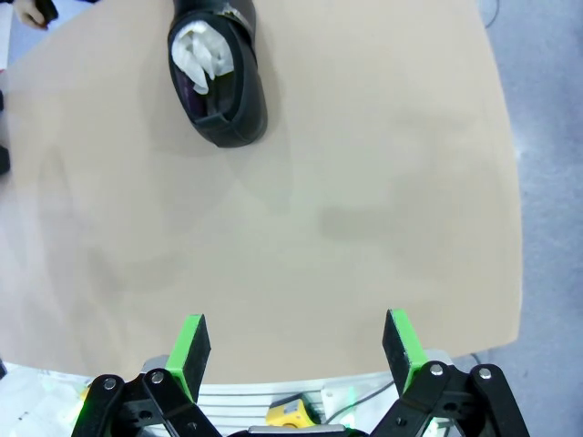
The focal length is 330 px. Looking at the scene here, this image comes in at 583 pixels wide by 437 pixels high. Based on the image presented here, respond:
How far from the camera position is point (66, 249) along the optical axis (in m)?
0.43

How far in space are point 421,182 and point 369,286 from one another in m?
0.13

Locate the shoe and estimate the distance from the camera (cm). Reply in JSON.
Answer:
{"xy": [216, 77], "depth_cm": 28.6}

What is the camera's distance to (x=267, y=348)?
40.8 cm

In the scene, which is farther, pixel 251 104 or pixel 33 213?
pixel 33 213

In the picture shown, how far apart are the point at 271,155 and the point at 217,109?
0.10 m

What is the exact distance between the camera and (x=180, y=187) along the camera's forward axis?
38.4 cm

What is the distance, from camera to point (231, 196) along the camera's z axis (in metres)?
0.38

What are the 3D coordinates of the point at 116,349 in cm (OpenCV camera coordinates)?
(-27.8, 19.6, 45.1)

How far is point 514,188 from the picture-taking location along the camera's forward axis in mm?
326

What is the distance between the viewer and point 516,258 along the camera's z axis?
340 mm

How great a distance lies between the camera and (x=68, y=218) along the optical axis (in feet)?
1.38

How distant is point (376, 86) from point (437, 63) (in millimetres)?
79

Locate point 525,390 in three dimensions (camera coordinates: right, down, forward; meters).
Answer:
(1.207, 0.847, 1.249)

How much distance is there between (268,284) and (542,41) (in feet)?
5.07

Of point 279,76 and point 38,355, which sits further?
point 38,355

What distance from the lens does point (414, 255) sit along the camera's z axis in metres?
0.36

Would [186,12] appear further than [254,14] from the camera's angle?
No
